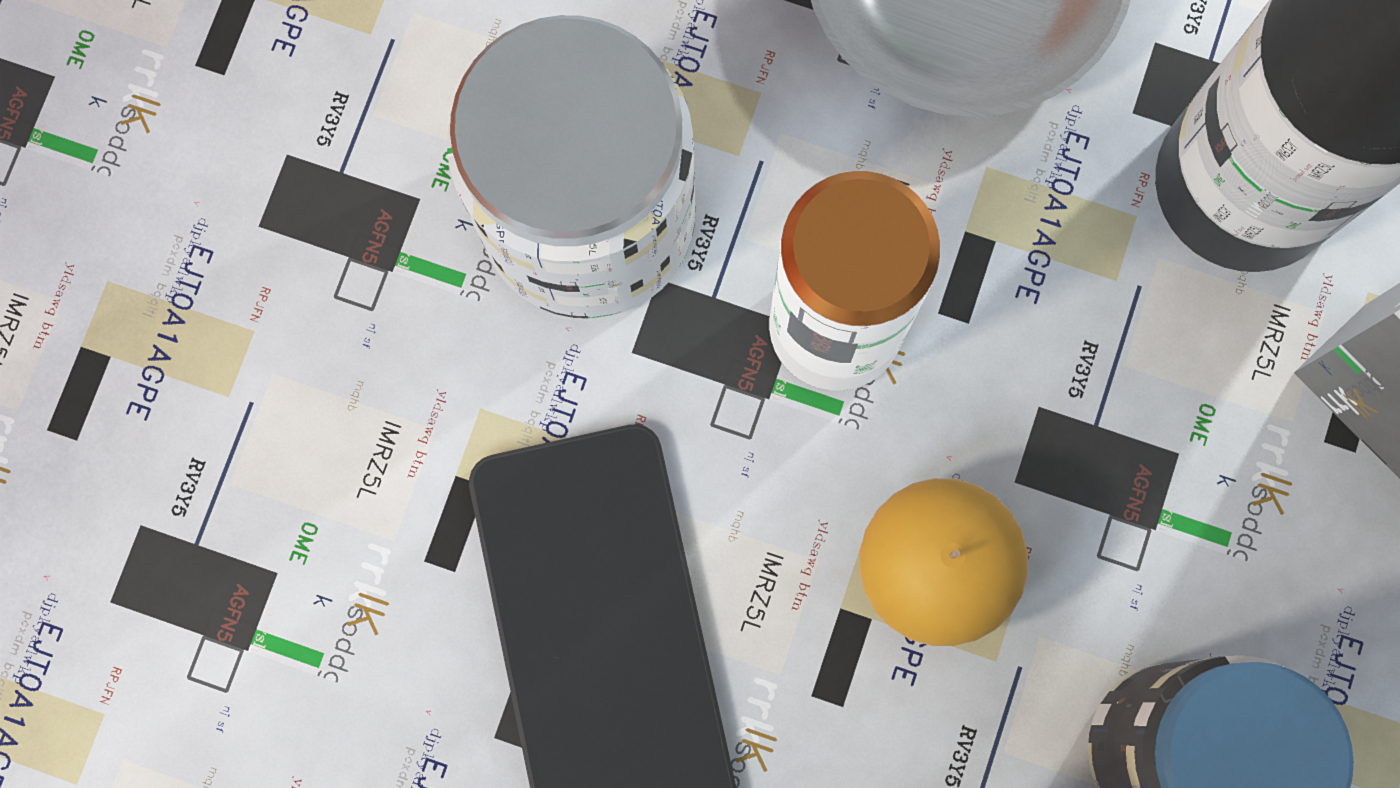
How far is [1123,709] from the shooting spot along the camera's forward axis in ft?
2.229

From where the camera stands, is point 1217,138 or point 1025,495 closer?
point 1217,138

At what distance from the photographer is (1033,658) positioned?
73.5 centimetres

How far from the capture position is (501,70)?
65.0cm

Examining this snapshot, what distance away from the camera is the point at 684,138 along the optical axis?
66.3 centimetres

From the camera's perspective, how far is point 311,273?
2.504 ft

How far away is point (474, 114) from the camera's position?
0.647 meters

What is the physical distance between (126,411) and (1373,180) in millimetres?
475

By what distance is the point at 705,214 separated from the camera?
2.514 feet

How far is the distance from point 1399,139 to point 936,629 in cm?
23.5

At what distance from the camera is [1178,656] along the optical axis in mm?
735

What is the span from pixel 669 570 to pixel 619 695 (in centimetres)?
5.1

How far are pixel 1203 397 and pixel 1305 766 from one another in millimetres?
184

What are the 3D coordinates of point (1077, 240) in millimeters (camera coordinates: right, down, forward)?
(152, -62, 763)

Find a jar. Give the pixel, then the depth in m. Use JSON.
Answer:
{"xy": [575, 165], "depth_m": 0.644}

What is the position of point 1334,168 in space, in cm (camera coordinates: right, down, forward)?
(20.9, -7.4, 62.4)

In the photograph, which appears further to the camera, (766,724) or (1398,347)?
(766,724)

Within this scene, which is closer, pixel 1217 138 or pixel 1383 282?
pixel 1217 138
